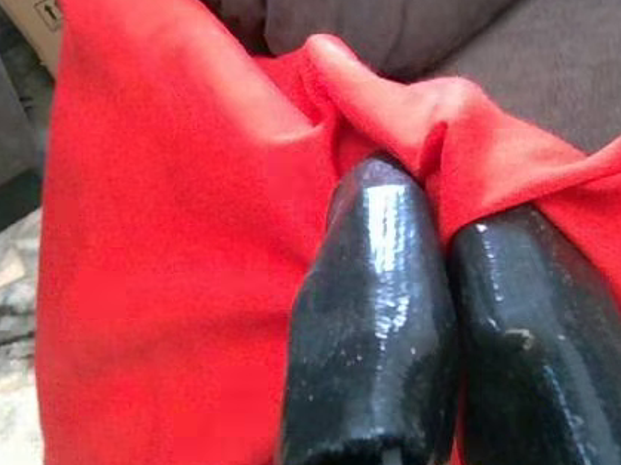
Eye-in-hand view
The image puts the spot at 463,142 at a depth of 7.3 cm.
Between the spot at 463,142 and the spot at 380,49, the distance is 20.4 cm.
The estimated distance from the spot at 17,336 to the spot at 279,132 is 82.4 cm.
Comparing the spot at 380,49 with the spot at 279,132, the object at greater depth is the spot at 380,49.
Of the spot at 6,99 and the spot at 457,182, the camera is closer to the spot at 457,182.
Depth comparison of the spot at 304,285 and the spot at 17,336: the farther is the spot at 17,336.
